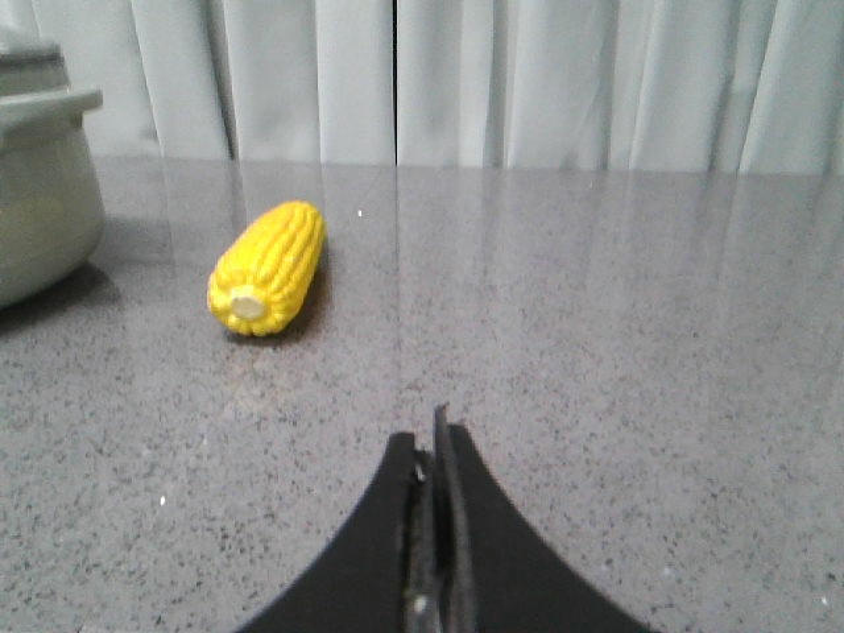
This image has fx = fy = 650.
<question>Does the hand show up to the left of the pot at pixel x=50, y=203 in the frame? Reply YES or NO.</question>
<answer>NO.</answer>
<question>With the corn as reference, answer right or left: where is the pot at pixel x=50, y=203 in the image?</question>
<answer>left</answer>
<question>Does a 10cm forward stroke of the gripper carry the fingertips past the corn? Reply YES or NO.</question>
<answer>NO.</answer>
